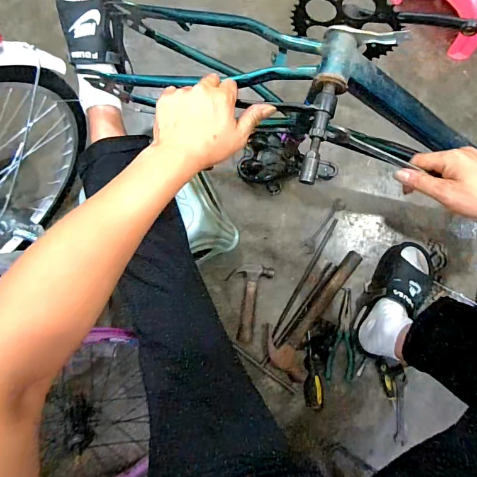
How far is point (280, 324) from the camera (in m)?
0.882
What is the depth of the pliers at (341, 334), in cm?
85.9
